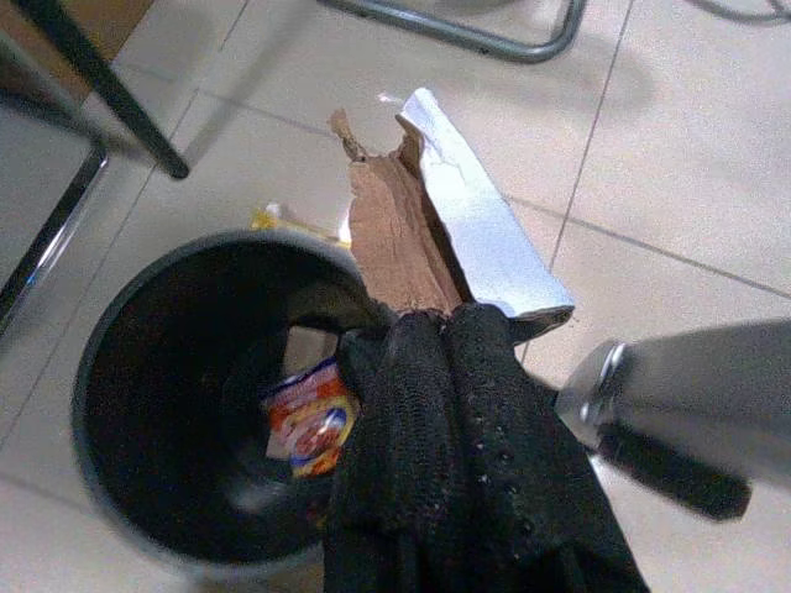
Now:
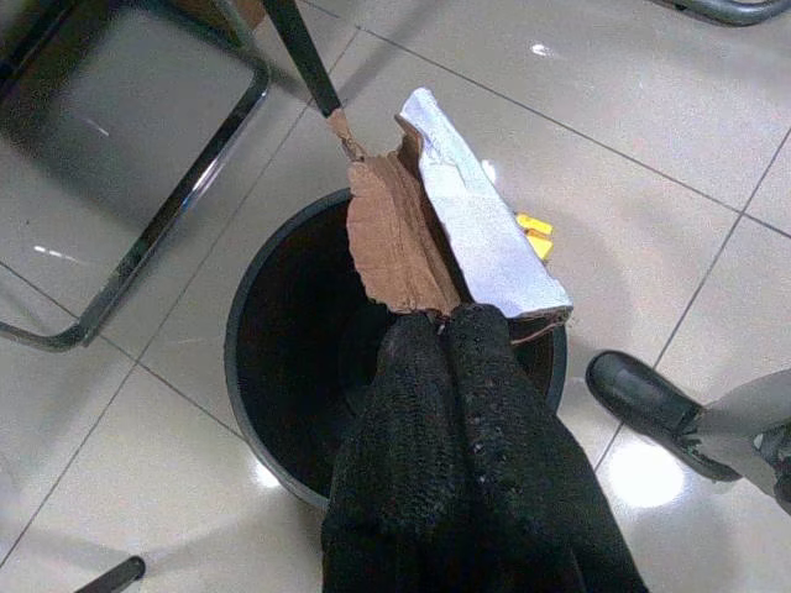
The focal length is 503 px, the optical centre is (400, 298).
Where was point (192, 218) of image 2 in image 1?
[39, 299]
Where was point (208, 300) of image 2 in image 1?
[68, 384]
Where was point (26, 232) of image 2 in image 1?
out of view
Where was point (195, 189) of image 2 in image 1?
[41, 265]
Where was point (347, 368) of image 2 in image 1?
[231, 424]
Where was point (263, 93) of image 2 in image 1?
[104, 161]
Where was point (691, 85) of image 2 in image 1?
[505, 115]
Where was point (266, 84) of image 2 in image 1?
[105, 153]
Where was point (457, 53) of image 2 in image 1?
[297, 106]
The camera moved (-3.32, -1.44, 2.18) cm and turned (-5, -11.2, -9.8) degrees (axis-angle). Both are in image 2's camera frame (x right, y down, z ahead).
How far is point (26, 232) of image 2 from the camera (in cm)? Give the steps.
In image 1: out of view, so can't triangulate
Estimated depth ≈ 69.0 cm
